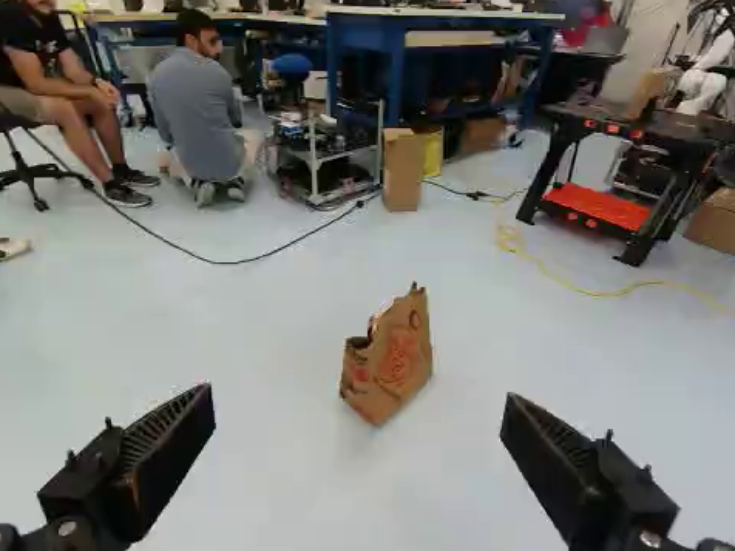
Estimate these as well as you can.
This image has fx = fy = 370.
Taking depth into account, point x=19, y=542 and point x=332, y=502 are 0.95 m apart.
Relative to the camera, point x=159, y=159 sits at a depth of 2.76 m.
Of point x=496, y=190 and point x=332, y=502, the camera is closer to point x=332, y=502.
